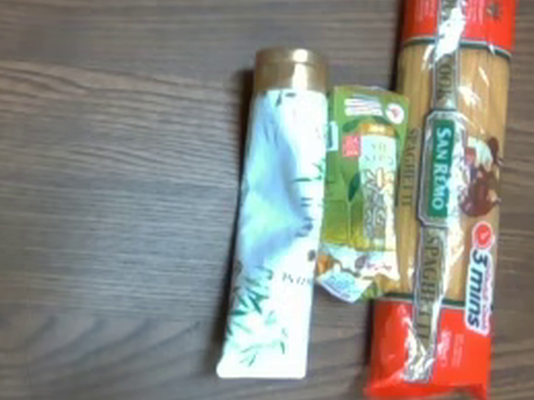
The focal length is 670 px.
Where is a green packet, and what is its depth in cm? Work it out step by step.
Pixel: (357, 273)
Edges: (356, 300), (367, 88)
Span in pixels = √((367 - 356)² + (300 - 88)²) = 212 px
Actual span ≈ 13.8 cm
Distance from the camera = focal length · actual span / span in pixels = 670 · 13.8 / 212 = 43.6 cm
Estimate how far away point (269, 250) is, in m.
0.42
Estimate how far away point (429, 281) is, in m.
0.44
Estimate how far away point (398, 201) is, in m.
0.44
